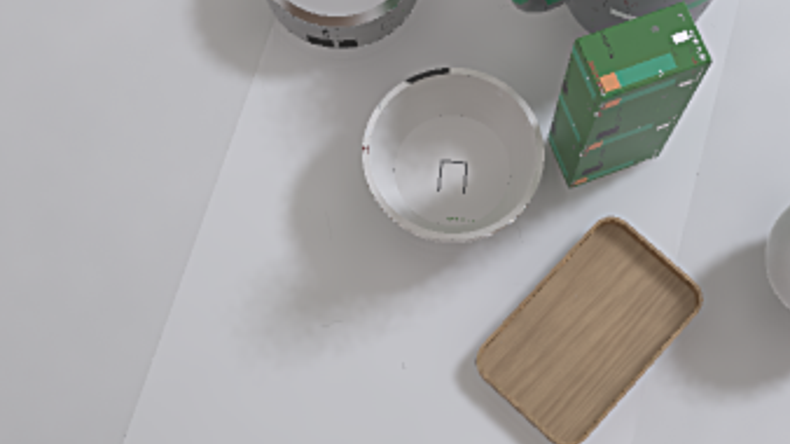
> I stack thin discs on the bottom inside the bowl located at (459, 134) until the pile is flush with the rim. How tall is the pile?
2.8 cm
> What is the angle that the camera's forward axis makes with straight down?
16 degrees
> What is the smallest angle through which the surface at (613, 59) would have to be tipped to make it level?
0 degrees
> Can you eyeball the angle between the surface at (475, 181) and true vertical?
90 degrees
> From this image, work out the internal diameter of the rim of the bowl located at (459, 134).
8.2 cm
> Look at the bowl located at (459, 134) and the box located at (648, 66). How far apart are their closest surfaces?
0.9 cm
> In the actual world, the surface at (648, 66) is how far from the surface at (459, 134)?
14.1 cm
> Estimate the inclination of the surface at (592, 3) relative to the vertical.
4 degrees
